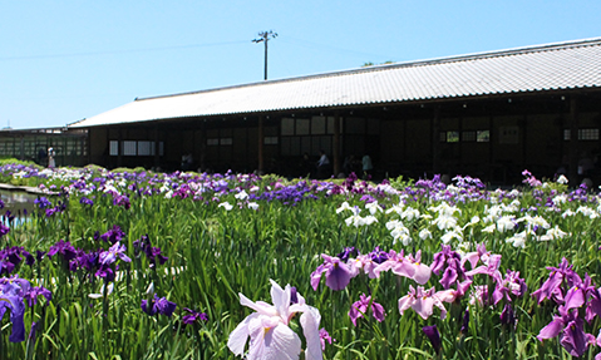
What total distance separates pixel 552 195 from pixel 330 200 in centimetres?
317

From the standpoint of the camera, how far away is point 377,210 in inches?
229

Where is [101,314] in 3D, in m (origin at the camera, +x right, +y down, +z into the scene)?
(-0.94, 0.63, 2.85)

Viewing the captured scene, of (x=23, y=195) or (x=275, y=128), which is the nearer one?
(x=23, y=195)

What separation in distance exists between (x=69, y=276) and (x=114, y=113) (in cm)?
3075

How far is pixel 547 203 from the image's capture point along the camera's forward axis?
731 cm

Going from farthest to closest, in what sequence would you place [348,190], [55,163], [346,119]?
[55,163] → [346,119] → [348,190]

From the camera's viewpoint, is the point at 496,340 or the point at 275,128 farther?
the point at 275,128

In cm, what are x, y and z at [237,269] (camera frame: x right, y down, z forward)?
(-36, 51, 346)

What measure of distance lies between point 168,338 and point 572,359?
4.62ft

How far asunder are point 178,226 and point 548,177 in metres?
14.1

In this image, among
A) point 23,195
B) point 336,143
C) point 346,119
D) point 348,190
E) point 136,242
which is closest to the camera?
point 136,242

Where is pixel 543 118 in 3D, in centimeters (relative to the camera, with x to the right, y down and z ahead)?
(748, -188, 1895)

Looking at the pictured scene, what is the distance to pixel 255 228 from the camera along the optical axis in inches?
210

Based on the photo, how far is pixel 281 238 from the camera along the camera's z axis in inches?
200

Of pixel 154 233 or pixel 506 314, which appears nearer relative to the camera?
pixel 506 314

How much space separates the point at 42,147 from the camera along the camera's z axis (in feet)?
121

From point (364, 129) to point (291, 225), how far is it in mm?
17146

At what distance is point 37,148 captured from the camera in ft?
123

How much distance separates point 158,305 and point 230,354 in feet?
1.04

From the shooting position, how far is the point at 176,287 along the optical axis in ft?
11.2

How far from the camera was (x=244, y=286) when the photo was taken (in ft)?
10.7

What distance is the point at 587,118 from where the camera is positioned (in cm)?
1822
